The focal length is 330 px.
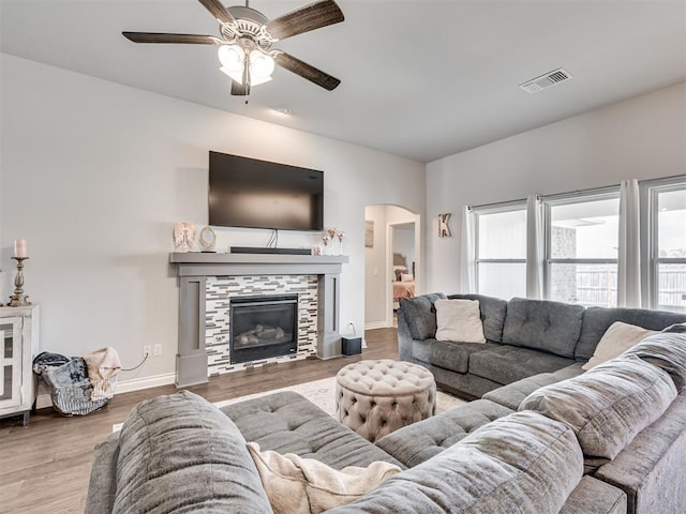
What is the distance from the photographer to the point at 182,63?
9.43 feet

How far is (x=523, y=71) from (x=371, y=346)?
3886 mm

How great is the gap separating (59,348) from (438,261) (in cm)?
498

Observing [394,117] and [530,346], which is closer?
[530,346]

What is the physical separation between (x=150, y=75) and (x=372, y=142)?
2.83m

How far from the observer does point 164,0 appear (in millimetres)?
2184

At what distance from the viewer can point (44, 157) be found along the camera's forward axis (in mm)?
2920

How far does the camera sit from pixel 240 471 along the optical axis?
2.26 feet

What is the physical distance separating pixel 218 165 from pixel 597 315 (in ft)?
13.1

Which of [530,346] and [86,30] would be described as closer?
[86,30]

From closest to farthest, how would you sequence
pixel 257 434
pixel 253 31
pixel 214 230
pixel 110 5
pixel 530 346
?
pixel 257 434 → pixel 253 31 → pixel 110 5 → pixel 530 346 → pixel 214 230

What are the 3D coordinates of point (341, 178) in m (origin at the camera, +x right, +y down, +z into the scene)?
(-0.02, -1.14, 4.78)

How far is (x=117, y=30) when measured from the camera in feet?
8.16

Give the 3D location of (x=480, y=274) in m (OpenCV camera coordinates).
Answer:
(2.11, 0.27, 5.06)

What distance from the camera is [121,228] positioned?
10.6 ft

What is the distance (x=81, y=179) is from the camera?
3064mm

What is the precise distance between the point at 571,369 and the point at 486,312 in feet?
3.71

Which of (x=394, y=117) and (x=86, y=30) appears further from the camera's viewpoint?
(x=394, y=117)

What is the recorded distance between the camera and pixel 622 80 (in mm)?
3100

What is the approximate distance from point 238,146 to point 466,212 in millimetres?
3391

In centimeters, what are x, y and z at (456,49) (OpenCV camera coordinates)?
(91, -168, 267)

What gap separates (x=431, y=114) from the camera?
12.7 ft

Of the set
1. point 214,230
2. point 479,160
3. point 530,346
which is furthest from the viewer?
point 479,160
